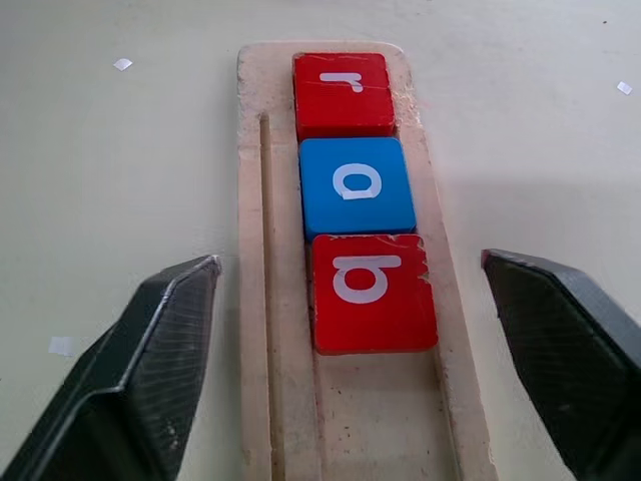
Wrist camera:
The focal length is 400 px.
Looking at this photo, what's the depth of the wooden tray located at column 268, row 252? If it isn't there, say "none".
About 11.2 centimeters
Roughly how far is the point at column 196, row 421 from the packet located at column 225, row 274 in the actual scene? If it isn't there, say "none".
none
